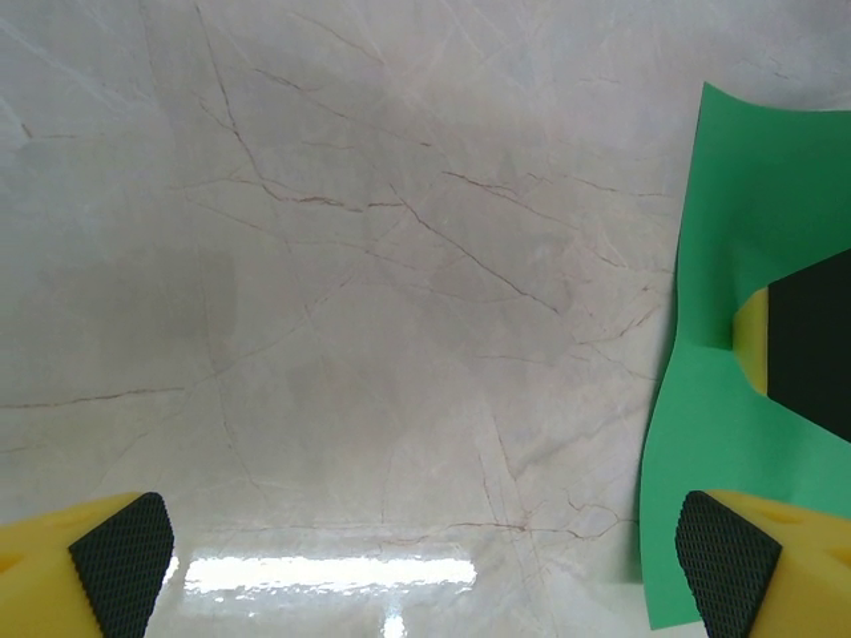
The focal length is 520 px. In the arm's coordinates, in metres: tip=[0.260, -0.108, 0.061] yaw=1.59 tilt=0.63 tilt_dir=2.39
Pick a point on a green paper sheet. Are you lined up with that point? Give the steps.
Green paper sheet: pixel (766, 212)
Going straight down, the gripper lands at: (339, 456)
Error right in the image ≈ 0.170 m
Error up in the image ≈ 0.075 m
Image right, in the arm's axes = (cos(yaw), sin(yaw)) = (cos(1.59), sin(1.59)) = (-0.019, 1.000)
Image up, in the arm's axes = (-sin(yaw), cos(yaw)) = (-1.000, -0.019)
Move = error right * image right + error up * image up = 0.170 * (-0.019, 1.000) + 0.075 * (-1.000, -0.019) = (-0.078, 0.169) m
Goal = tip + move = (0.260, -0.108) + (-0.078, 0.169) = (0.182, 0.061) m
Distance to move = sqrt((-0.078)^2 + 0.169^2) = 0.186 m
Lined up (within 0.02 m)? 0.186 >= 0.02, so no
